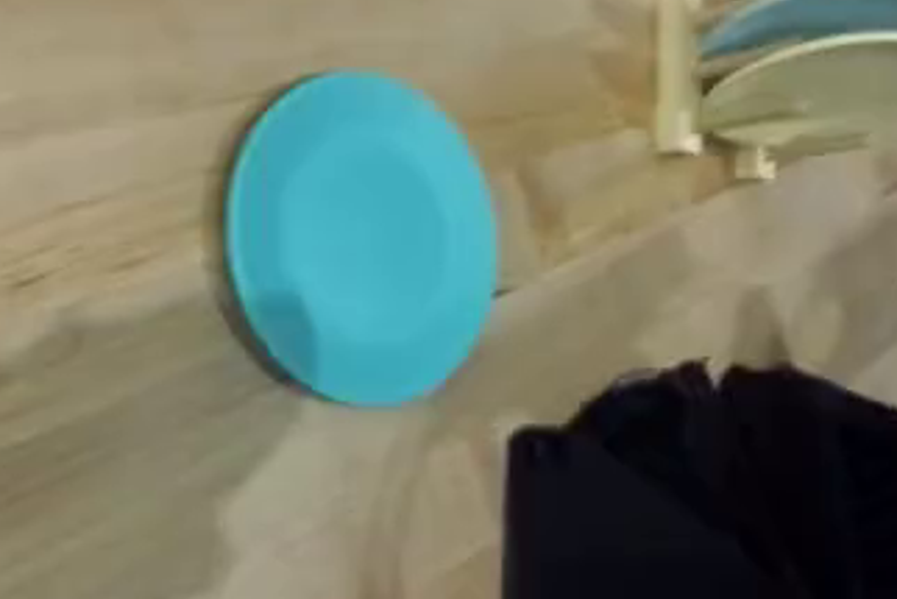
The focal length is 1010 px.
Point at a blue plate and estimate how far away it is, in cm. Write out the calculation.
Pixel: (357, 207)
Edge pixels: (360, 73), (360, 402)
Size in pixels = 402 - 73 = 329 px
True size ≈ 11.3 cm
Distance = focal length × true size / size in pixels = 1010 × 11.3 / 329 = 34.7 cm
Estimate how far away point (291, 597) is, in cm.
32.9
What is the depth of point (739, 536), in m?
0.146
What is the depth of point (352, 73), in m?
0.346
